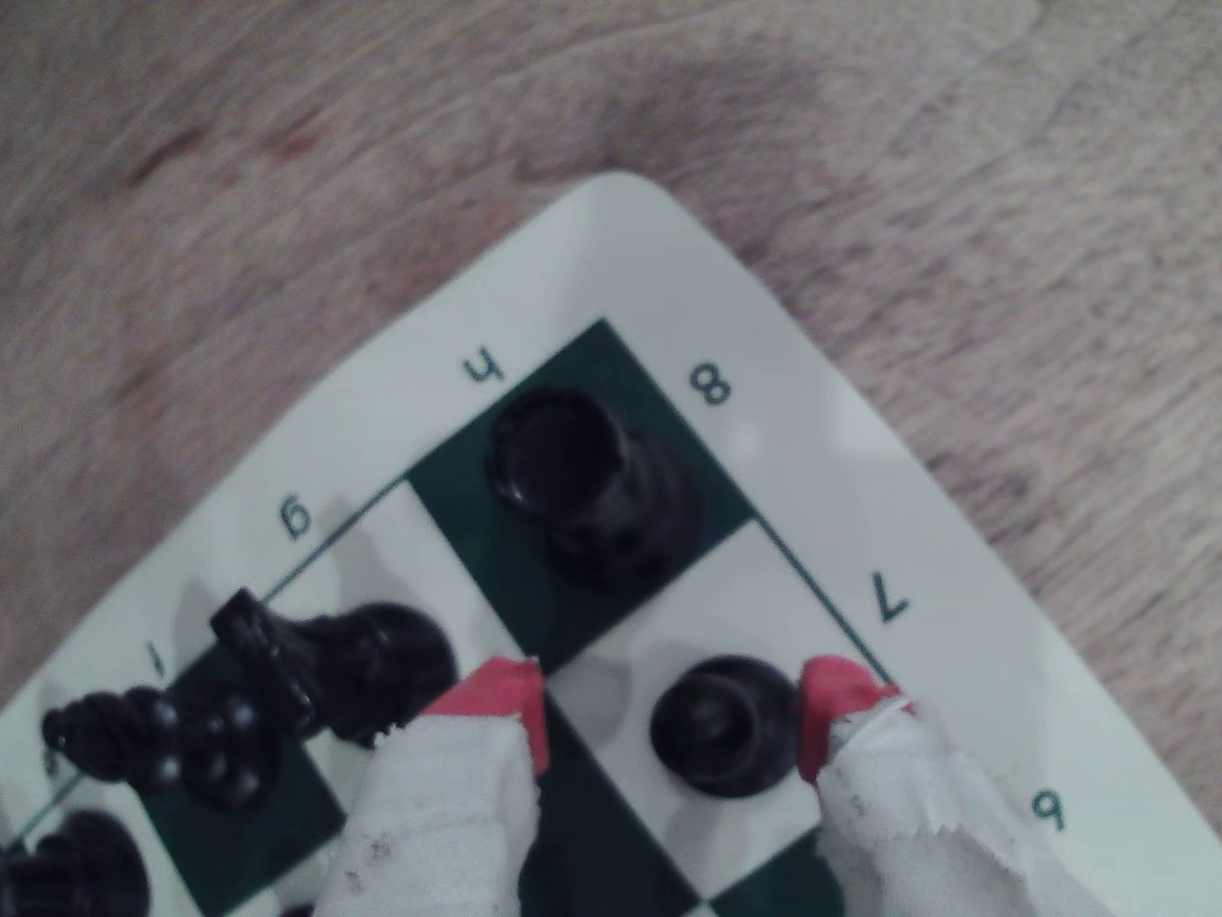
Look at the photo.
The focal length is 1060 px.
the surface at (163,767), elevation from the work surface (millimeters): 26
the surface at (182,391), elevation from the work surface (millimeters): 0
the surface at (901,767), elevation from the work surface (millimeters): 40
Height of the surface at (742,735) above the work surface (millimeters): 17
